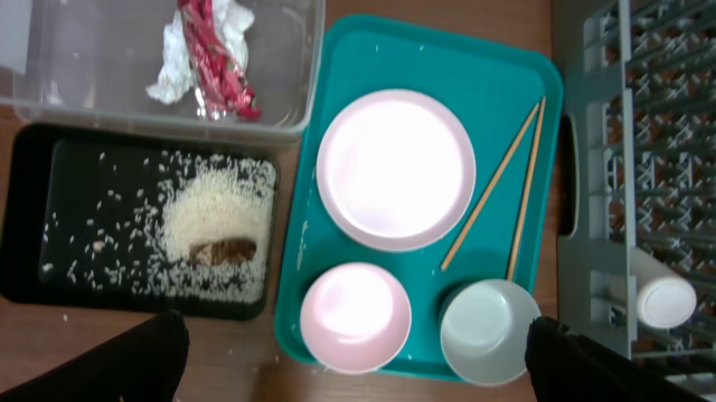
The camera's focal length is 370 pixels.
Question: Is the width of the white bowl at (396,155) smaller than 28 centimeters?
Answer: Yes

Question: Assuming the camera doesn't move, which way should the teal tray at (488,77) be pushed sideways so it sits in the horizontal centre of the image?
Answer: left

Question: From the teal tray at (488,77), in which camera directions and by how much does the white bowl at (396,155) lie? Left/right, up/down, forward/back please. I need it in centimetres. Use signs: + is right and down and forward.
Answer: -11.6, +10.0, -1.6

